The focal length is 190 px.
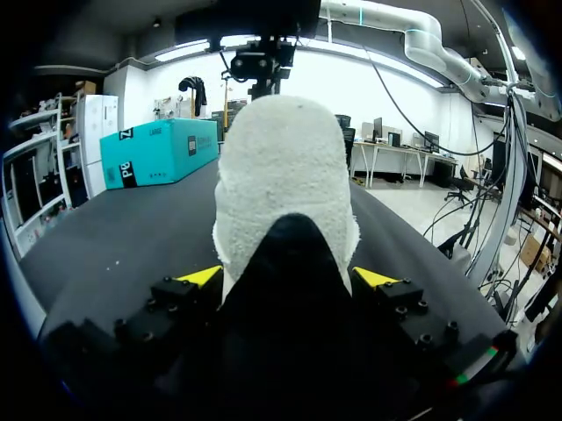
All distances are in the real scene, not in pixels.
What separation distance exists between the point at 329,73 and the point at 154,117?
3.43 metres

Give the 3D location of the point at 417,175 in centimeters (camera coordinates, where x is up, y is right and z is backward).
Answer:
(70.4, 302.9, -340.5)

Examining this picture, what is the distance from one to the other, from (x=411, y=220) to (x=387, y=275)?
2183mm

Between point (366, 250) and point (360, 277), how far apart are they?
3.25 inches

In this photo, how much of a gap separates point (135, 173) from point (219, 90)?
3.12m

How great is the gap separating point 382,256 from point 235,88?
3.32m

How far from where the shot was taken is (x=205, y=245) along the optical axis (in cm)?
17.1

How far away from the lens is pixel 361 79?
104.57 inches

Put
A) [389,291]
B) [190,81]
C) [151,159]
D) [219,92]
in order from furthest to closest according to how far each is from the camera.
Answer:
[219,92] → [190,81] → [151,159] → [389,291]

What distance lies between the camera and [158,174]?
367mm

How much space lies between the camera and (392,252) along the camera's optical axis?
0.16 metres

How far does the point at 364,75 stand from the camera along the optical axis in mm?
2618

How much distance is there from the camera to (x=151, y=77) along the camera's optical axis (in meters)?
2.34

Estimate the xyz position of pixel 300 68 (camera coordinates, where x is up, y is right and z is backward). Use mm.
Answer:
(2421, 276, -2586)

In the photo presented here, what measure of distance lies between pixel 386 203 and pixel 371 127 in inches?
67.55

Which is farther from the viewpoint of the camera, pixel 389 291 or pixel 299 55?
pixel 299 55

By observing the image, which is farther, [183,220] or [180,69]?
[180,69]

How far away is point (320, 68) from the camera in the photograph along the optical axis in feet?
8.48

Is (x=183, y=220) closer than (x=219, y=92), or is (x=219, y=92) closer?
(x=183, y=220)

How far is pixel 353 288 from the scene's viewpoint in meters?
0.10

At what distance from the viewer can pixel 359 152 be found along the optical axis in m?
3.17

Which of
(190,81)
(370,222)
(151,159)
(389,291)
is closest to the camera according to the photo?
(389,291)

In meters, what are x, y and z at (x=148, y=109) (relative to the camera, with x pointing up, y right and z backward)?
(1.970, -2.750, -2.586)
